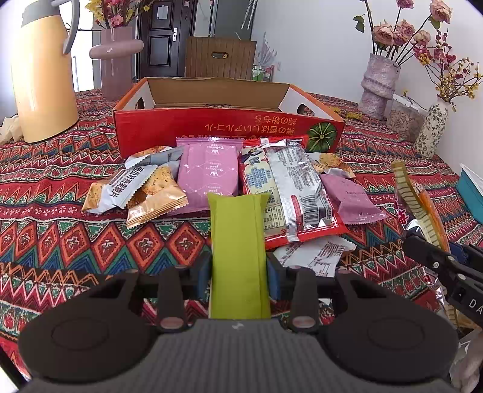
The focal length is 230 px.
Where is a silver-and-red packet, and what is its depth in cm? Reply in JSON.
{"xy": [296, 193], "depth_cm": 19.9}
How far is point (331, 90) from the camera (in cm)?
112.3
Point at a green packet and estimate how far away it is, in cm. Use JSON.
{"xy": [237, 242], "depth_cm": 14.6}
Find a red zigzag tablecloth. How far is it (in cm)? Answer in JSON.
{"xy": [54, 212], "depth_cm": 18.4}
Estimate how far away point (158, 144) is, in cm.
26.8
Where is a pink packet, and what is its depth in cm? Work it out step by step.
Pixel: (208, 175)
Edges: (178, 174), (238, 179)
Size in pixels = sqrt((238 - 178)^2 + (179 - 174)^2) = 60 px
Real size ≈ 6.0 cm
Depth = focal length * real size / size in pixels = 230 * 6.0 / 60 = 23.0 cm
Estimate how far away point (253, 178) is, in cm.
21.6
